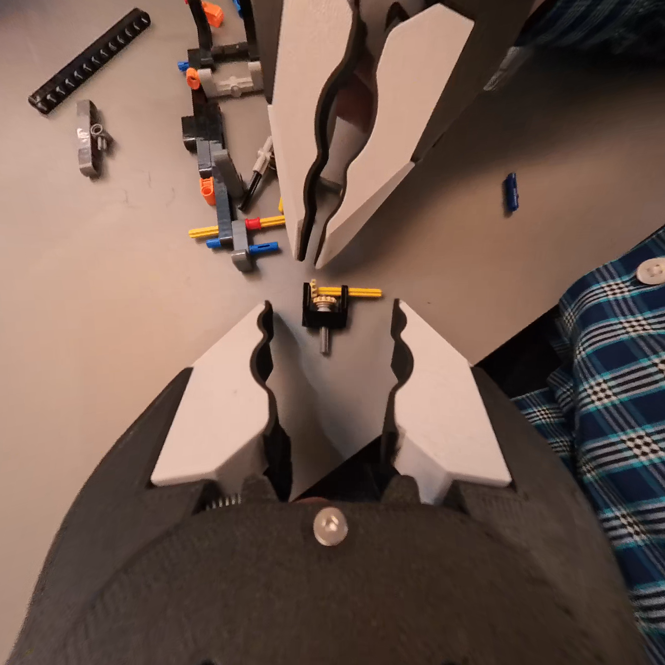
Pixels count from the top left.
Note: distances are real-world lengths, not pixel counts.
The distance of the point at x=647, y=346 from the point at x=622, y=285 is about 3.0 centimetres.
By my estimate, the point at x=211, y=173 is 16.8 centimetres from the camera.
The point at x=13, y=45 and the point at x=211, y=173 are 19.0 centimetres apart.
